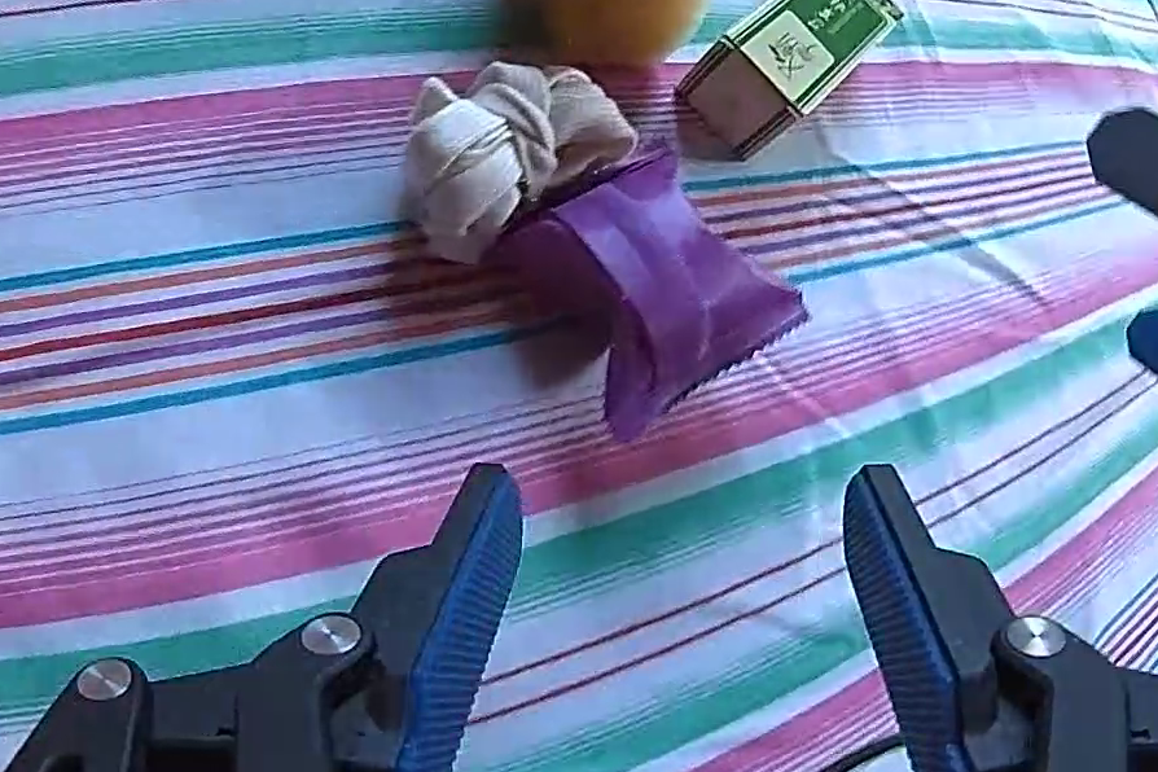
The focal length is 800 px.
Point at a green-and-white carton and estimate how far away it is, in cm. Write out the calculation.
Location: (789, 52)
Endpoints: (752, 14), (828, 96)
Size in pixels = sqrt((828 - 752)**2 + (96 - 14)**2) = 112 px
True size ~ 3.0 cm
Distance = focal length * true size / size in pixels = 800 * 3.0 / 112 = 21.4 cm
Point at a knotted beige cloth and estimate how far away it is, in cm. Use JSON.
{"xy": [504, 156], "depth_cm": 16.4}
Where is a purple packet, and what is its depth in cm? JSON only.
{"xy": [659, 285], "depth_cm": 16.2}
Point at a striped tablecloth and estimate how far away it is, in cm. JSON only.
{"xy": [115, 13], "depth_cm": 15.2}
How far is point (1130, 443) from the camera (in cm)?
26.9
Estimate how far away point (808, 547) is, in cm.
19.4
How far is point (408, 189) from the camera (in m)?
0.177
